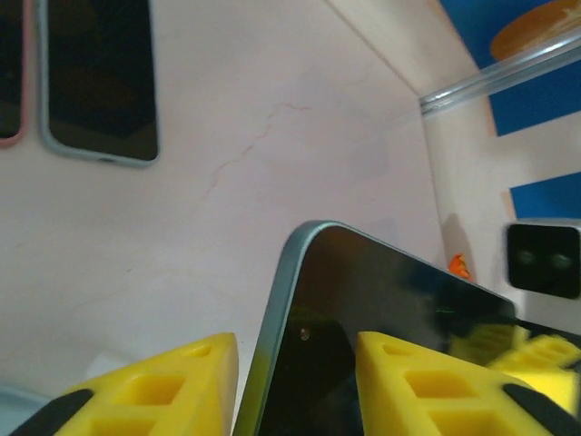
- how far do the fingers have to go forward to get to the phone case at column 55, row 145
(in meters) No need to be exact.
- 0.13 m forward.
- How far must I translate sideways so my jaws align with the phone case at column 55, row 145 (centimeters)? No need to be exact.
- From here, 14 cm left.
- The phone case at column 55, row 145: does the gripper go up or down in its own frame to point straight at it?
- Go up.
